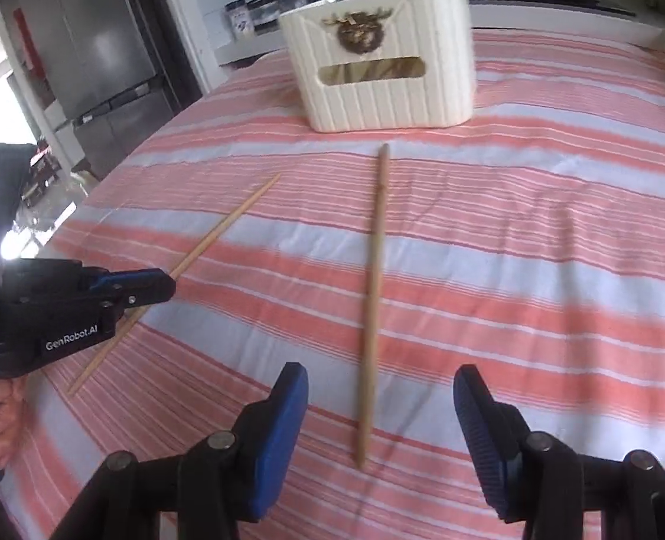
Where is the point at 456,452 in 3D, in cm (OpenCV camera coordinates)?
(4.6, 7.1, 12.1)

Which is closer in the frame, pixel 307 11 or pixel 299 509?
pixel 299 509

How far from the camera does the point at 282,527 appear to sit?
0.385ft

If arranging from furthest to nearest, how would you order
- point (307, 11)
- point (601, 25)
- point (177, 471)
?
point (601, 25) → point (307, 11) → point (177, 471)

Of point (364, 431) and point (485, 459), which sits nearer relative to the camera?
point (485, 459)

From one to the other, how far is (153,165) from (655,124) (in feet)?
1.901

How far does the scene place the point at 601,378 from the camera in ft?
0.386

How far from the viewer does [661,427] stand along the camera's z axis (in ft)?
0.300

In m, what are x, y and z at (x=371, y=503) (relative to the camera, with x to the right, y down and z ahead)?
(0.012, 0.089, 0.117)

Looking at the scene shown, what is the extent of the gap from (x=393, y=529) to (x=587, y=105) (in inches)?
14.55

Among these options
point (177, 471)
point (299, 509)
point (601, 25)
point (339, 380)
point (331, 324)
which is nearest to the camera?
point (177, 471)

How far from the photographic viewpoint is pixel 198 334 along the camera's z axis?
0.658 ft

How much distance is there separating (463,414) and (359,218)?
15.4 cm

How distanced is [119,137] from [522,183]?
142.4cm

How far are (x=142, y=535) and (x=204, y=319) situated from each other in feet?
0.527

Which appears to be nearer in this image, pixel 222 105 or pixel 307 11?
pixel 307 11

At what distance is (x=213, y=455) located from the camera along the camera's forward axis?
0.072 m

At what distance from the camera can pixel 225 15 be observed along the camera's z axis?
79.7cm

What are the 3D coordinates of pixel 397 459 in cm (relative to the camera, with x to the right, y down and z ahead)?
(2.4, 7.4, 12.6)

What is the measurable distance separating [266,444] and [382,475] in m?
0.069

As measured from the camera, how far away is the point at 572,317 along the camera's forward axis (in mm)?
142

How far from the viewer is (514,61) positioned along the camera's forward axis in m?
0.379

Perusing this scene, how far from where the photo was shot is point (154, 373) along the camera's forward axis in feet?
0.621
